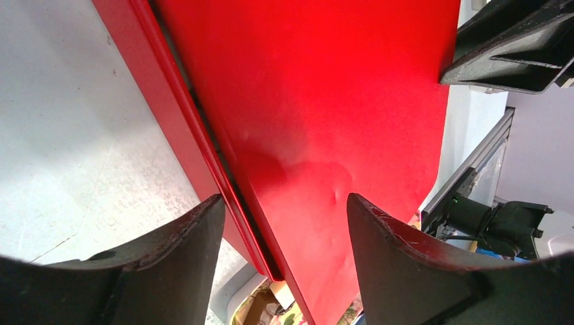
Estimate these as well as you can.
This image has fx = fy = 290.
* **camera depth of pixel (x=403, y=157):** 22cm.
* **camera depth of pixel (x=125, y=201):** 17cm.
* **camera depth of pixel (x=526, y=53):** 21cm.
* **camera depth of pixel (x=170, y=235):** 9cm.
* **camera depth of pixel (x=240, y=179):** 13cm.
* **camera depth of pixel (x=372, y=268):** 10cm.
